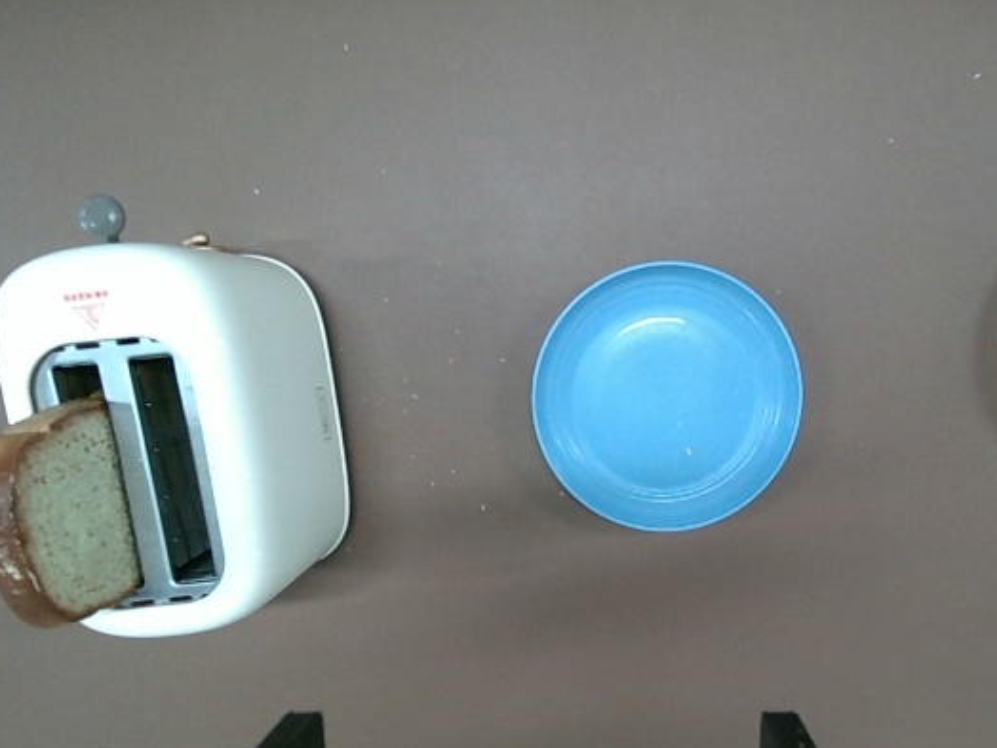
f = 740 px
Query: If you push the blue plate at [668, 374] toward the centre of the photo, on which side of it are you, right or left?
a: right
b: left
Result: a
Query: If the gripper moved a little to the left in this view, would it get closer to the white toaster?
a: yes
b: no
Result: a
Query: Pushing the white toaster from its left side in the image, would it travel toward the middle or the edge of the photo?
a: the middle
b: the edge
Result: a
